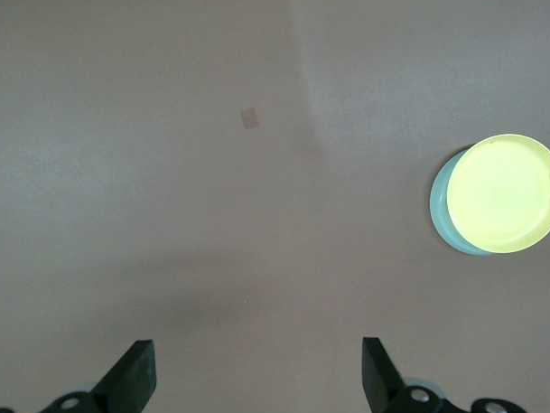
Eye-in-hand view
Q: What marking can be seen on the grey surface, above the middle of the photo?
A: A small tan square
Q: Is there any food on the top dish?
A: No, the top dish is empty.
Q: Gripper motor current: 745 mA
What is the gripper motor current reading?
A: 745 mA
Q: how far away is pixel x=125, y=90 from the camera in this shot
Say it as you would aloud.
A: Fifty-seven centimetres.
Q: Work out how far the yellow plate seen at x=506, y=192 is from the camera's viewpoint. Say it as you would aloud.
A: Fifty-four centimetres.
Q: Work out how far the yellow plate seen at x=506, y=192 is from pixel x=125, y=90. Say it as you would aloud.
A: Sixty-three centimetres.
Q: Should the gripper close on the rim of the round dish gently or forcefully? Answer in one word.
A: Gently
